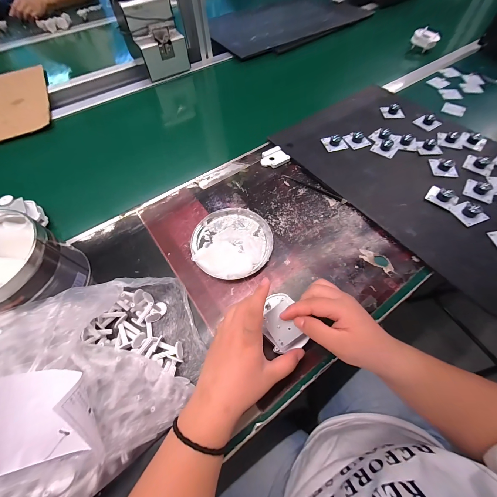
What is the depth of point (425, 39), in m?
0.669
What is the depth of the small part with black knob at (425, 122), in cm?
49.4
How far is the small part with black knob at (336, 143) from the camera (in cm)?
46.3
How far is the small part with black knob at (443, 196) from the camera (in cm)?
39.4
